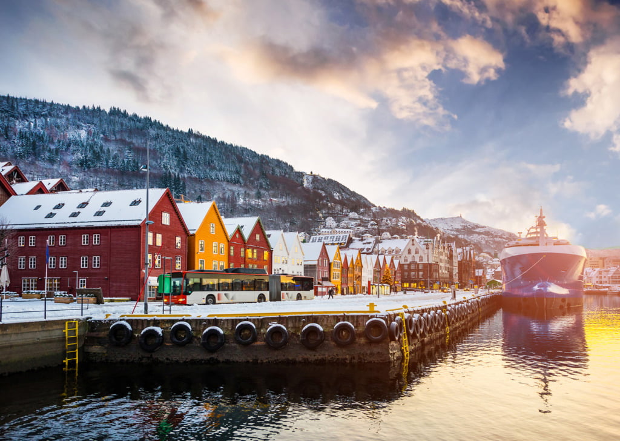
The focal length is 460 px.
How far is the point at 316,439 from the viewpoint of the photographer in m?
16.2

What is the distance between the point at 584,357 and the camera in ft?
110

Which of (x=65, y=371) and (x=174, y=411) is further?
(x=65, y=371)

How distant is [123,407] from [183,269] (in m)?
43.6

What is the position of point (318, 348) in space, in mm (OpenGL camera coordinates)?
(542, -7909, -28109)

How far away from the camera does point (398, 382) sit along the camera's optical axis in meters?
24.2

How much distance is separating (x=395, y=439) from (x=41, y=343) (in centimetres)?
2061

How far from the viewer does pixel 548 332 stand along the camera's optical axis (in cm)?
4975

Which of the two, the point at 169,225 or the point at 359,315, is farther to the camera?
the point at 169,225

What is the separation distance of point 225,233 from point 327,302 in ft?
106

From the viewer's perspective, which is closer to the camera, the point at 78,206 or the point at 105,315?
the point at 105,315

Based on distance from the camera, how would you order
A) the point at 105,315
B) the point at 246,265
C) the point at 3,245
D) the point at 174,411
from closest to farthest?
1. the point at 174,411
2. the point at 105,315
3. the point at 3,245
4. the point at 246,265

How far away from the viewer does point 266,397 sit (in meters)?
21.3

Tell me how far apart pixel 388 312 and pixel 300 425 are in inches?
554

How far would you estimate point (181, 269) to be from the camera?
60500 millimetres

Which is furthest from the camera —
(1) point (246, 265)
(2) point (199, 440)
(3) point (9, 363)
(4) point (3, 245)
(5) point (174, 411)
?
(1) point (246, 265)

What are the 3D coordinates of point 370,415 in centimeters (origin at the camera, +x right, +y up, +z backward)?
(252, -806, -1884)

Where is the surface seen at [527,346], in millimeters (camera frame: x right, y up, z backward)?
(18741, -10817, -39188)

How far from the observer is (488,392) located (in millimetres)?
22734

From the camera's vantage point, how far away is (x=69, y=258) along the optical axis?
2138 inches

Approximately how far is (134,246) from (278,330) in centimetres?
3101

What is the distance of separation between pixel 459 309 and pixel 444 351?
733 inches

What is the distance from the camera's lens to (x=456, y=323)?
51188mm
